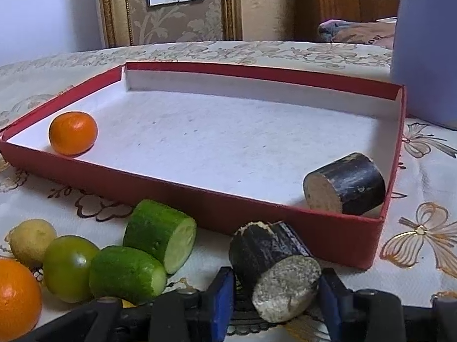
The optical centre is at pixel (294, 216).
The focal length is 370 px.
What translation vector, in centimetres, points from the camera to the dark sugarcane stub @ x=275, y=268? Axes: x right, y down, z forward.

(-0.1, 2.9, 12.9)

